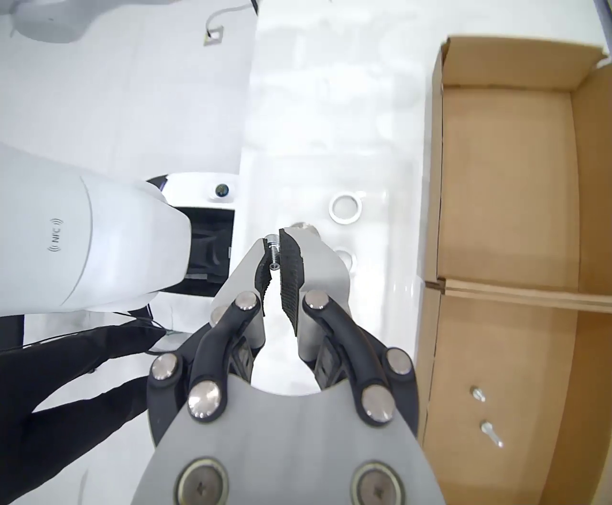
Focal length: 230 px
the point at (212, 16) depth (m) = 1.364
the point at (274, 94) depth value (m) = 0.400
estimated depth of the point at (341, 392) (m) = 0.061
